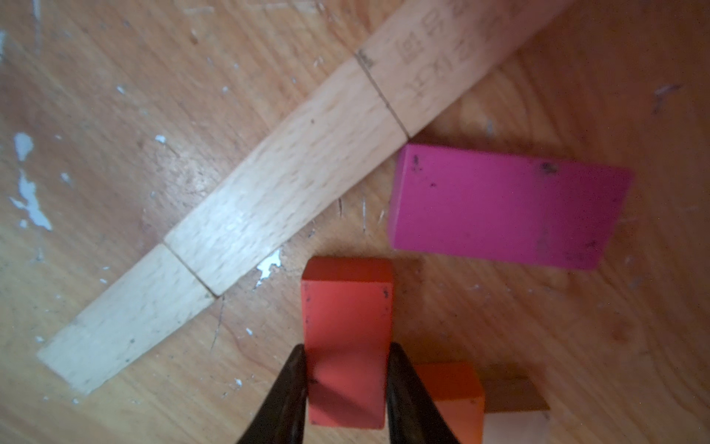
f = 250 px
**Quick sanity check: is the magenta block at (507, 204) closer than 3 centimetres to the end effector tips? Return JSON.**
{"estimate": false}

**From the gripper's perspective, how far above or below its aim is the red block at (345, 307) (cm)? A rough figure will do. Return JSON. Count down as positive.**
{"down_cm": -3}

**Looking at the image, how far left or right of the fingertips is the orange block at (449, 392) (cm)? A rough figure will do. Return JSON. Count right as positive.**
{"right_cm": 4}

